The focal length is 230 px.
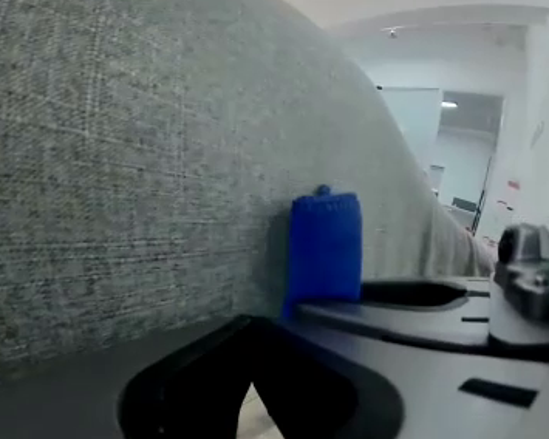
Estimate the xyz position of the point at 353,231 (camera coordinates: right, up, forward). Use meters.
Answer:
(0.045, -0.007, 0.133)

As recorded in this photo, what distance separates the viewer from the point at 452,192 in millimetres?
5391

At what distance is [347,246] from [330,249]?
0.033 ft

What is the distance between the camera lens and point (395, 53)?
303.2 cm

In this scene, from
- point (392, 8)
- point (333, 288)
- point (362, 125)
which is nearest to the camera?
point (333, 288)

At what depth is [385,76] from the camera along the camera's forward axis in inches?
130.01

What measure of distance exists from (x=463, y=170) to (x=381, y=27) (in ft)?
16.992

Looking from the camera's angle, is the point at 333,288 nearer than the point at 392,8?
Yes

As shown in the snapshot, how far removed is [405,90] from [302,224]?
13.704 feet

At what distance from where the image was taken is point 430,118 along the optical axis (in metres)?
2.983

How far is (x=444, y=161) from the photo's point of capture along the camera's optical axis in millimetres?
5459

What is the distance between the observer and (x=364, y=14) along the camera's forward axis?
5.268ft

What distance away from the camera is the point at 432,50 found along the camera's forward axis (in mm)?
2616

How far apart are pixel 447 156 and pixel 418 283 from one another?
7.098 m

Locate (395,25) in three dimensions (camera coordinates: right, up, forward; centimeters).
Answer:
(113.2, 169.5, 160.4)

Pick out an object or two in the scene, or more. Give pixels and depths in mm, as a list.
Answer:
- cloth [323, 248]: 134 mm

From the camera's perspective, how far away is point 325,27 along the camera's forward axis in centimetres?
190.6

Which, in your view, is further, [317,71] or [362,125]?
[362,125]
